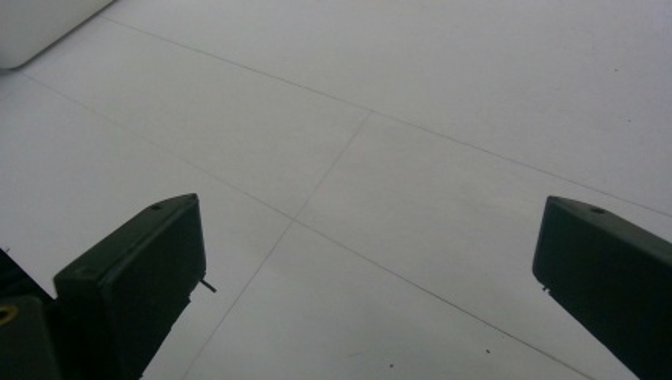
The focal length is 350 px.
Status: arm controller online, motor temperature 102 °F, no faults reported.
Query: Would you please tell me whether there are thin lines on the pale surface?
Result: Yes, there are.
Query: If I'm looking through this camera, how far away is the point near x=30, y=30? No need to be exact.
Result: 31cm.
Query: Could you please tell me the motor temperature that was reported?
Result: 102 °F
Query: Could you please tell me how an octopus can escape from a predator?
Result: An octopus can squirt a cloud of ink to hide itself while it swims away.
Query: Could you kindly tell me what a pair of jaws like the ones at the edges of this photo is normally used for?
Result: They are normally used for grasping and holding objects.
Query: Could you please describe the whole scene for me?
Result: The view looks down on a plain, pale surface crossed by several thin, straight dark lines. Two dark gripper fingers reach in from the lower left and lower right, with an empty gap between them. Part of a pale object with a rounded corner shows at the top left.
